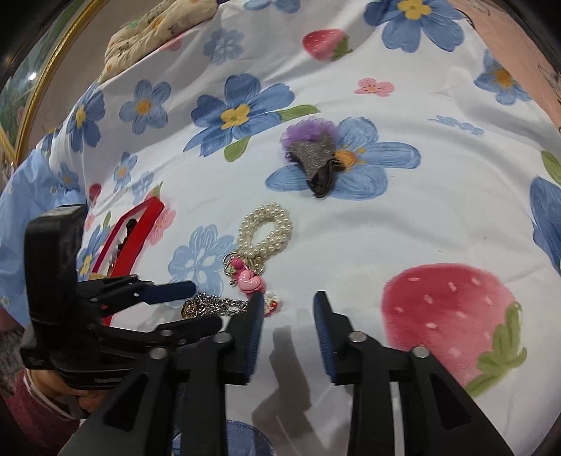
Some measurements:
Prompt: I want the one farther from the camera, pixel (x=248, y=131) or pixel (x=144, y=195).
A: pixel (x=248, y=131)
B: pixel (x=144, y=195)
Response: B

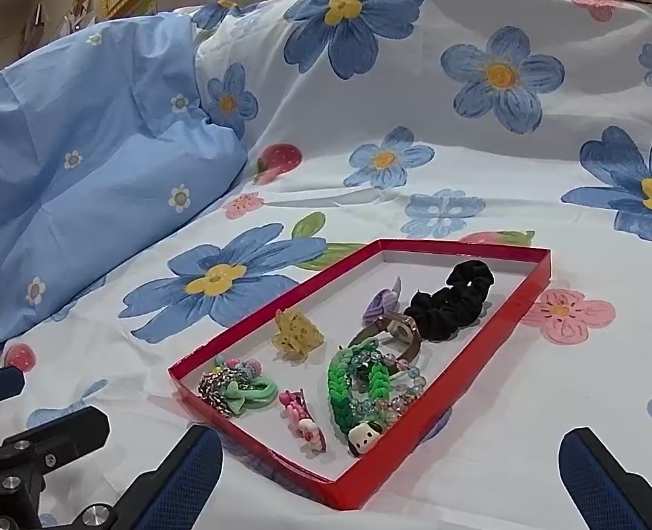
Prompt: I want the one farther from the camera, pixel (x=125, y=484) or pixel (x=132, y=349).
A: pixel (x=132, y=349)
B: pixel (x=125, y=484)
Response: A

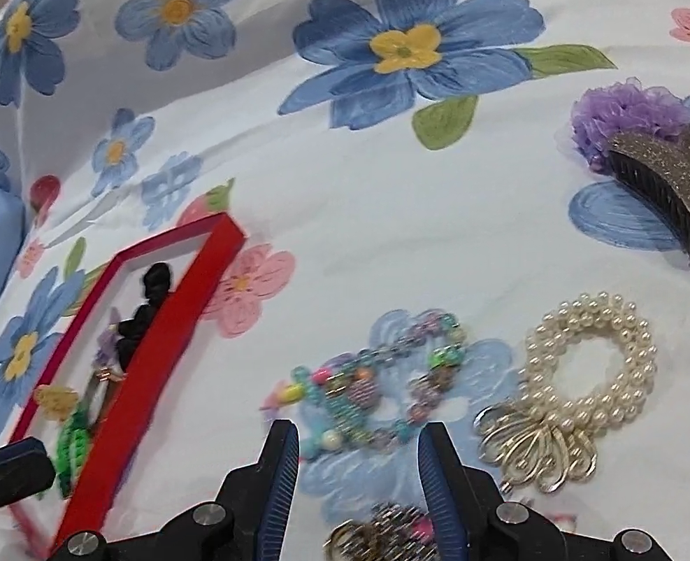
Prompt: I want the one farther from the camera, pixel (x=59, y=158) or pixel (x=362, y=435).
A: pixel (x=59, y=158)
B: pixel (x=362, y=435)
Response: A

